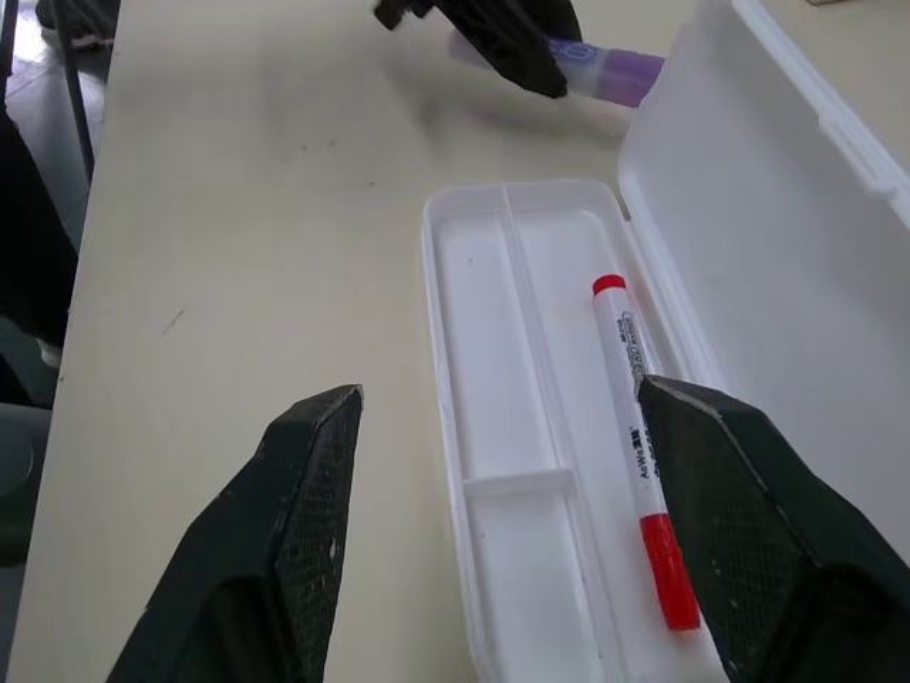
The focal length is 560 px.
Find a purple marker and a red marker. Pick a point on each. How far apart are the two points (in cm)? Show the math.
Purple marker: pixel (620, 77), depth ~ 27.6 cm
Red marker: pixel (620, 337), depth ~ 20.3 cm
Offset across the image ~ 13.2 cm
Depth offset = 27.6 - 20.3 = 7.3 cm
Straight-line distance = sqrt(offset across the image**2 + depth offset**2) = sqrt(13.2**2 + 7.3**2) = 15.1 cm
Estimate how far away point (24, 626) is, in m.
0.160
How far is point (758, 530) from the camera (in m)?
0.066
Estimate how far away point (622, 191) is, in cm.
23.7
